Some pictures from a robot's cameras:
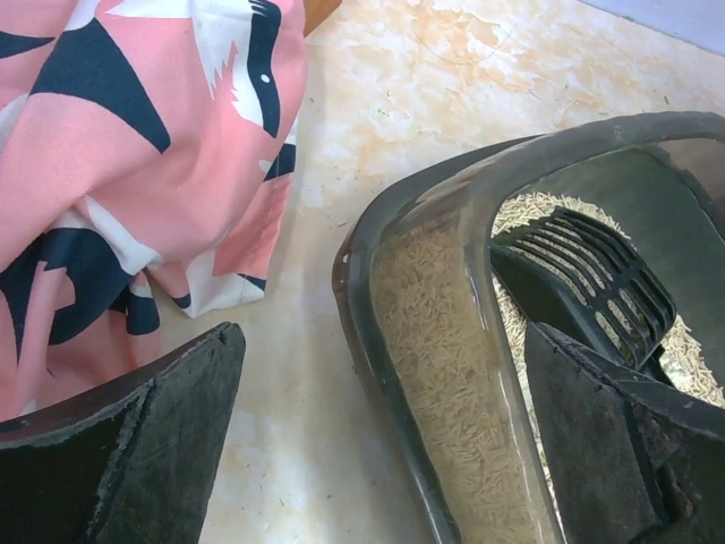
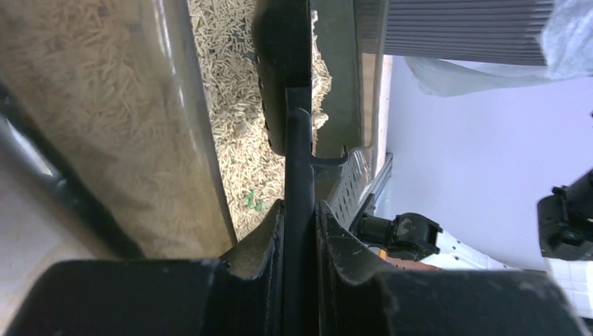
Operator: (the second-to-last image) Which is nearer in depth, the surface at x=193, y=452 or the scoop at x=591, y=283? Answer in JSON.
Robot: {"value": "surface at x=193, y=452"}
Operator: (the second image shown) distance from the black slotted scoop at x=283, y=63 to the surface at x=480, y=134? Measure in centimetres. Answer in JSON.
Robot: {"value_cm": 76.0}
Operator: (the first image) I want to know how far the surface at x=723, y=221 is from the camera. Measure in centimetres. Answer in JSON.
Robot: {"value_cm": 29.9}
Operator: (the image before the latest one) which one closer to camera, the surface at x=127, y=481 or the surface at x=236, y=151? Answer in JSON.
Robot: {"value": "surface at x=127, y=481"}
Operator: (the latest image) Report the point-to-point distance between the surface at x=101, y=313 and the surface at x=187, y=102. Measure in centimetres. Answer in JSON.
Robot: {"value_cm": 15.3}
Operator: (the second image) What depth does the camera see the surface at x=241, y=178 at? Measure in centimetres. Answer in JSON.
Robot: {"value_cm": 22.4}
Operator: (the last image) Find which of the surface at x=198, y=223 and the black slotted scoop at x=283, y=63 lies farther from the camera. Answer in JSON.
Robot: {"value": "surface at x=198, y=223"}
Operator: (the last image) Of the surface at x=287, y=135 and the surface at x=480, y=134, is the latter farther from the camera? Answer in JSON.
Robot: {"value": true}
